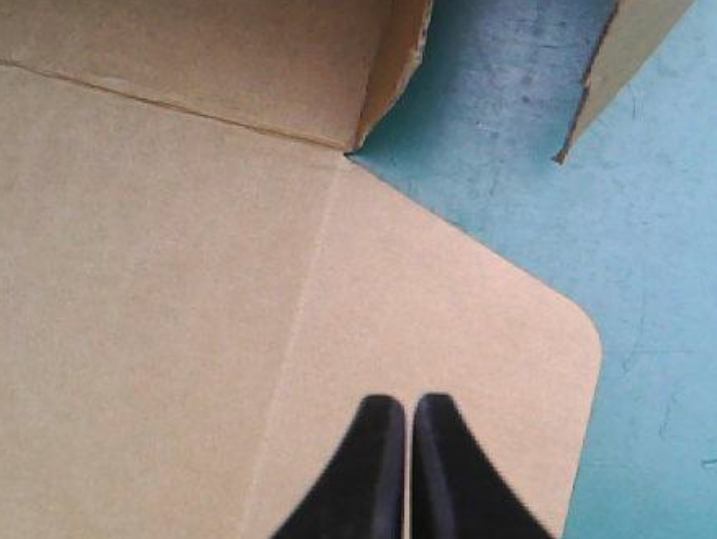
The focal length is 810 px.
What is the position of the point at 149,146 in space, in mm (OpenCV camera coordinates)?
(-67, -40, 263)

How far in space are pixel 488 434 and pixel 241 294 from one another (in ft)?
0.292

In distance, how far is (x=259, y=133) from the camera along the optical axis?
26.1 centimetres

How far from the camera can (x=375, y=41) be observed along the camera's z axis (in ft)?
0.854

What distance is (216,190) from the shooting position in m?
0.261

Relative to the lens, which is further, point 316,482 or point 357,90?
point 357,90

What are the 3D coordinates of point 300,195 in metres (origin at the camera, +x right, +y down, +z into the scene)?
(-0.019, -0.024, 0.259)

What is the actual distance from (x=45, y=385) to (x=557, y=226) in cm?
17.0

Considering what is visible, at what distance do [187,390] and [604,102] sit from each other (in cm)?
15.8

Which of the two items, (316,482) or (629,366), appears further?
(629,366)

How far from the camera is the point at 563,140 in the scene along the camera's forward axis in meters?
0.258

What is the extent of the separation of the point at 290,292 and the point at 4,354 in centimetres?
9.2

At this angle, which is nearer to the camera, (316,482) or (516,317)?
(316,482)

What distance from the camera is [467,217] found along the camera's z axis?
25.9cm

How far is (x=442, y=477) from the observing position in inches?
3.67

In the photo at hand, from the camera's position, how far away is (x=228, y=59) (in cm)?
26.3

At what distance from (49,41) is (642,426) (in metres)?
0.227

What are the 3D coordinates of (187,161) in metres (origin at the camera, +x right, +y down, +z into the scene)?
(-0.055, -0.035, 0.262)

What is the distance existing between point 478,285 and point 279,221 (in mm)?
67

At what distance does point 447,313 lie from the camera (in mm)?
254

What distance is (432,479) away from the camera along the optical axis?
0.307 ft
